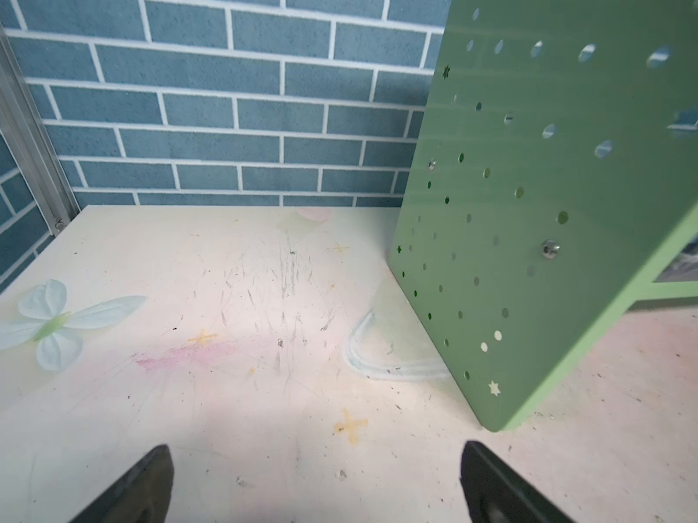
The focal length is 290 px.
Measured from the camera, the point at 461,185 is 0.233 meters away.
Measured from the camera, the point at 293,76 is 0.396 meters away.
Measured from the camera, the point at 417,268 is 0.296 meters away.
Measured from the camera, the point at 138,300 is 0.257 meters away.
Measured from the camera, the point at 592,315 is 0.147 meters away.
